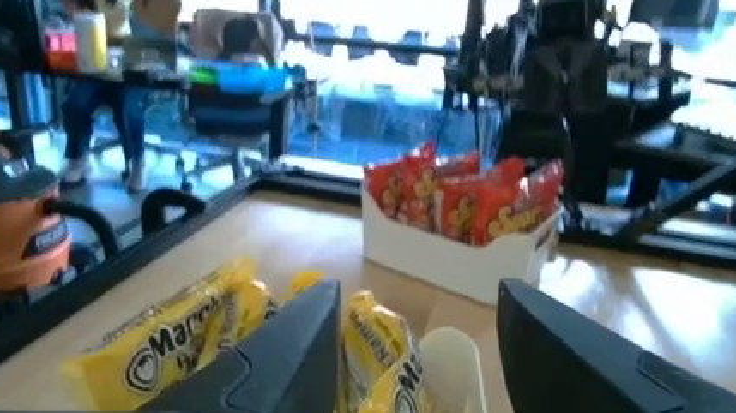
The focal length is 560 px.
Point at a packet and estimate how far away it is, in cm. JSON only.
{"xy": [144, 357], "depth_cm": 26.3}
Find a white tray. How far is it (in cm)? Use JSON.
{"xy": [450, 350], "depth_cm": 34.6}
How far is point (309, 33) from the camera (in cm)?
326.7
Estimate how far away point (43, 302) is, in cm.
45.4
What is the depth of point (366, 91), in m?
3.271
